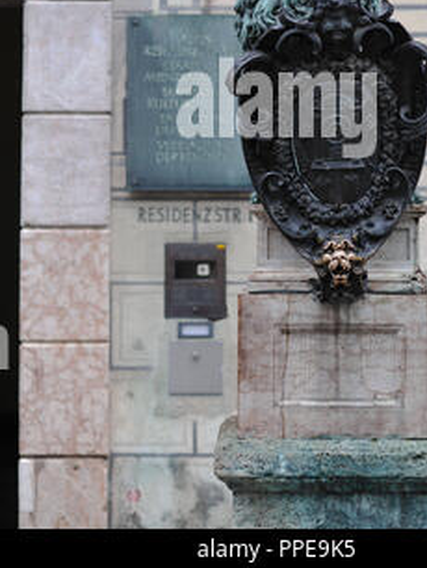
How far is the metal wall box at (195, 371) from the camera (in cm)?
1350.8
